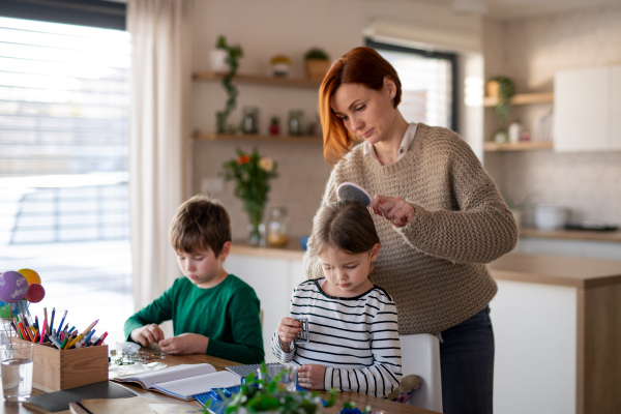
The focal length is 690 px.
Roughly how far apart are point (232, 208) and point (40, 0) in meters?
1.66

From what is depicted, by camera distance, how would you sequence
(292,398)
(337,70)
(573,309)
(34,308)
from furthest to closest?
1. (34,308)
2. (573,309)
3. (337,70)
4. (292,398)

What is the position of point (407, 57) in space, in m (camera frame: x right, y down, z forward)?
(0.77, -1.20, 5.56)

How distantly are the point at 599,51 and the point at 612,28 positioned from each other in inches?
7.5

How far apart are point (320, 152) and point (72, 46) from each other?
6.15 ft

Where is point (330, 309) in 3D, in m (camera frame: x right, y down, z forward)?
(0.05, 0.24, 1.58)

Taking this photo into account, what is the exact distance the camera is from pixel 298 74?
4809 mm

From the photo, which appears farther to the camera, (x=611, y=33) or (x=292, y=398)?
(x=611, y=33)

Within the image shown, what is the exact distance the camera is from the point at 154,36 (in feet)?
13.0

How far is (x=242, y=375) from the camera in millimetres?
1590

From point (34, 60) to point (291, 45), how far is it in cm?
175

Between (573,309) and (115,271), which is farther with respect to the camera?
(115,271)

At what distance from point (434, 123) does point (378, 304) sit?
4476 mm

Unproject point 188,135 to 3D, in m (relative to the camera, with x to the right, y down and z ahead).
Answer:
(-0.73, -0.43, 4.18)

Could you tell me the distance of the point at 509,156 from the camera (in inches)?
245

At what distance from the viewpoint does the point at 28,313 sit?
1.73 meters

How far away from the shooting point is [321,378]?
1.45 m

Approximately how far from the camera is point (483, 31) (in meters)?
5.99

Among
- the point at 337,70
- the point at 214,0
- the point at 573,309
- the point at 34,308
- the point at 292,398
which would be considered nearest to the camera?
the point at 292,398

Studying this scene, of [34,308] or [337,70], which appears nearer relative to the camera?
[337,70]

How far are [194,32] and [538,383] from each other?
286 cm

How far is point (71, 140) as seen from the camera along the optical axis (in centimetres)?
379

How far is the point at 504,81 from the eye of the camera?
19.1ft
